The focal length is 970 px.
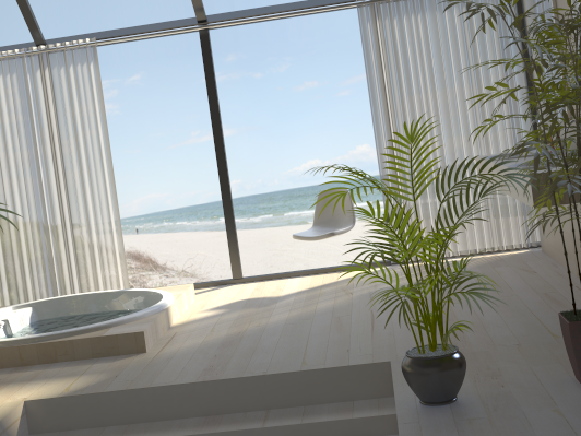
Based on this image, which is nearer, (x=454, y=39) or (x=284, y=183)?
(x=454, y=39)

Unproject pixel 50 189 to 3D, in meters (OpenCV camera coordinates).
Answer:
(-1.92, -0.23, 7.69)

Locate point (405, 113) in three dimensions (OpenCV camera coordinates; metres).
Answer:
(0.88, -0.81, 7.42)

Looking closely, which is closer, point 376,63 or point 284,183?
point 376,63

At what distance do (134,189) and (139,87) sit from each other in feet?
6.11

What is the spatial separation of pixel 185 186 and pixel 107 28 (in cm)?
321

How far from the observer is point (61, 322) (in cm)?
693

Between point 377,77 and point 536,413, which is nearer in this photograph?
point 536,413

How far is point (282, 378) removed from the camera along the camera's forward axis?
4.77 meters

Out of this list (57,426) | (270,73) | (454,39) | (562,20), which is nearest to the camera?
(562,20)

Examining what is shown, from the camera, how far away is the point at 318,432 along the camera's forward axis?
14.8 feet

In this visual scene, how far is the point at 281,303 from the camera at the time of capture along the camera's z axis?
6.67 meters

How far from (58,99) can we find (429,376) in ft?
15.6

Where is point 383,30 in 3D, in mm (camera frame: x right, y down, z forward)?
(718, -1445, 7377)

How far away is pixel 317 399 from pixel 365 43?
11.5 feet

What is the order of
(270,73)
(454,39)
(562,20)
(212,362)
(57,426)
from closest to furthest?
(562,20) → (57,426) → (212,362) → (454,39) → (270,73)

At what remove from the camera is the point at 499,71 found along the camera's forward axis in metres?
7.39

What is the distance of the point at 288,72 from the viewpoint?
17797 mm

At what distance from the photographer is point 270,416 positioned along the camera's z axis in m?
4.67

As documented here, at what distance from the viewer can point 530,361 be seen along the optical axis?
4403 mm

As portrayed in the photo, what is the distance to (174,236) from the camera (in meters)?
17.8

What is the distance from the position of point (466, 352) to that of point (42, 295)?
4.19m

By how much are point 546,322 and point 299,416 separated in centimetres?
142
